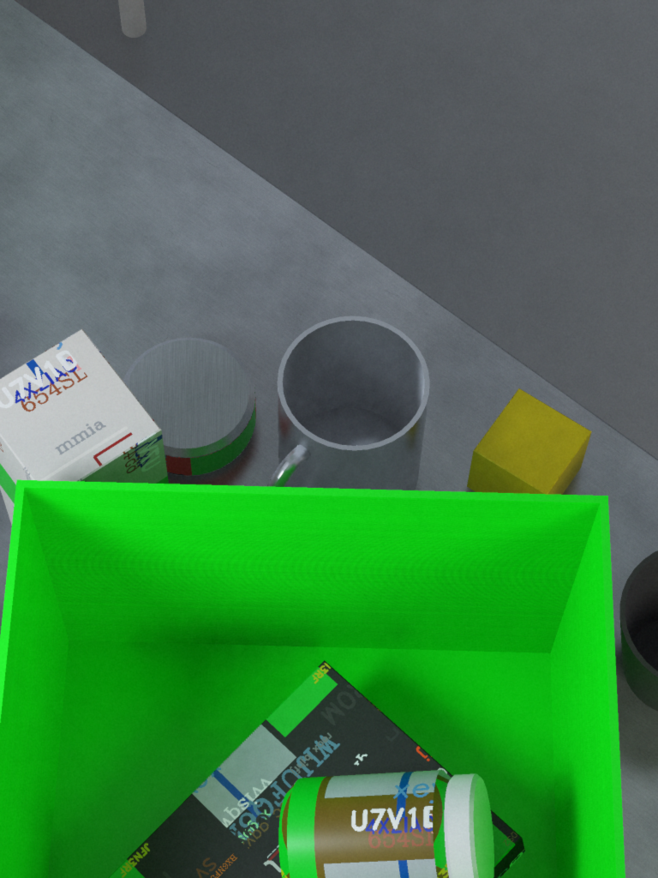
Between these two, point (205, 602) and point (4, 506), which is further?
point (4, 506)

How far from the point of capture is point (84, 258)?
1.310 meters

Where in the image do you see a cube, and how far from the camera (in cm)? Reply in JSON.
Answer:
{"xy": [529, 450], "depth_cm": 119.2}

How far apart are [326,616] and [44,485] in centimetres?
22.1

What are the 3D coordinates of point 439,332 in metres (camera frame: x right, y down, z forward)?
(0.072, -0.070, 1.288)

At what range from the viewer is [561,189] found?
7.018ft

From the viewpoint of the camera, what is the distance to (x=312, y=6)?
7.369 feet

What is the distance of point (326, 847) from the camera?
99.4 centimetres

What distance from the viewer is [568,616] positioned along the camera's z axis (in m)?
1.105

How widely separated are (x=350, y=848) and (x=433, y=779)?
55mm

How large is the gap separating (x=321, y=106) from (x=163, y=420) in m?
1.035

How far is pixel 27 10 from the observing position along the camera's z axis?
1.402 metres

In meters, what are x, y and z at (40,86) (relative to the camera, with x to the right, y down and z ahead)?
(-0.202, -0.247, 1.372)

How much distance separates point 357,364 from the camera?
1207mm

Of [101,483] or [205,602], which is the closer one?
[101,483]

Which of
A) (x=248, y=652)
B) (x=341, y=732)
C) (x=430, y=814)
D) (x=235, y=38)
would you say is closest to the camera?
(x=430, y=814)

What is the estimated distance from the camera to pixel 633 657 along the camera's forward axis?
43.69 inches

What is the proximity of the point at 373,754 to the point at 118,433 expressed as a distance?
230 millimetres
